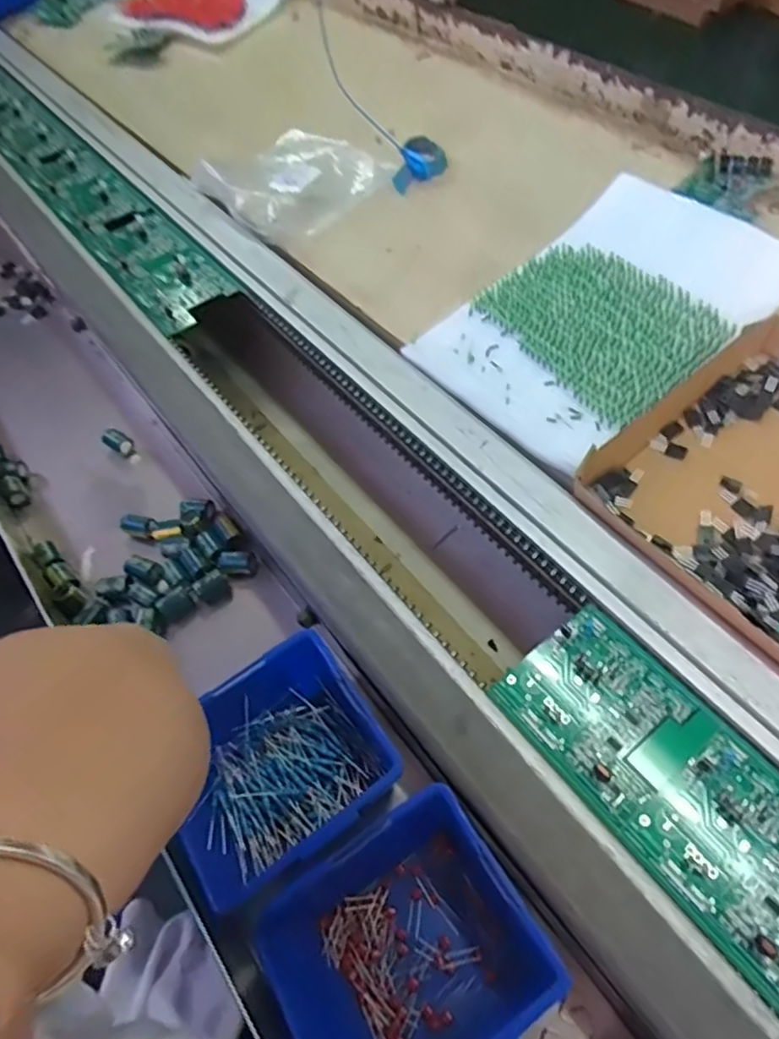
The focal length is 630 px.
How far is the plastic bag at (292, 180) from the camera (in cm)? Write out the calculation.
Edges: (193, 180), (392, 169)
Physical size: about 22.7 cm
Size in the image = sqrt((392 - 193)^2 + (180 - 169)^2) = 199 px
Distance from the camera = focal length * physical size / size in the image = 630 * 22.7 / 199 = 71.9 cm
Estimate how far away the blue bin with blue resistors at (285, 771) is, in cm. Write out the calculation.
Edges: (171, 856), (374, 718)
Physical size: about 15.5 cm
Size in the image = sqrt((374 - 171)^2 + (856 - 718)^2) = 245 px
Distance from the camera = focal length * physical size / size in the image = 630 * 15.5 / 245 = 39.9 cm
